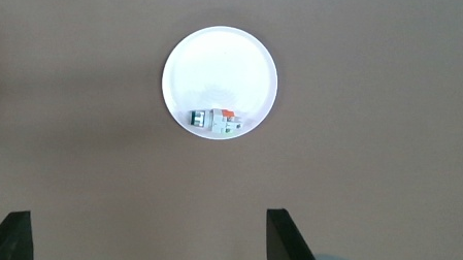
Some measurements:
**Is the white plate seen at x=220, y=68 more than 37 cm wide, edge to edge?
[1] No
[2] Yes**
1

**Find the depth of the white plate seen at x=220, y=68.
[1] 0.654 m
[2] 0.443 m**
1

